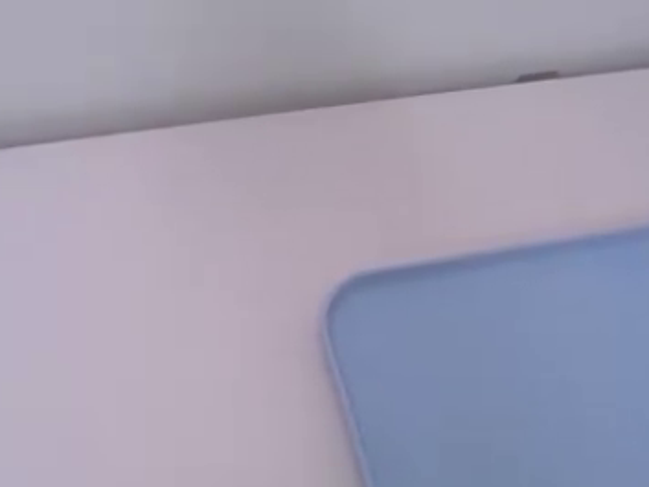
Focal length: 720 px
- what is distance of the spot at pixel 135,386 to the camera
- 14.2 inches
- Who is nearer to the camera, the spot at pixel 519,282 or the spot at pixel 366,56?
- the spot at pixel 519,282
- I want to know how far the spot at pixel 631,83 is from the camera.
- 21.3 inches
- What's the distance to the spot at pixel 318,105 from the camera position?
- 20.2 inches
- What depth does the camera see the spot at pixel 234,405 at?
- 14.2 inches
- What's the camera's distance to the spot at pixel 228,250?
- 16.4 inches
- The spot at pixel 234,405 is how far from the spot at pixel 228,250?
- 3.8 inches
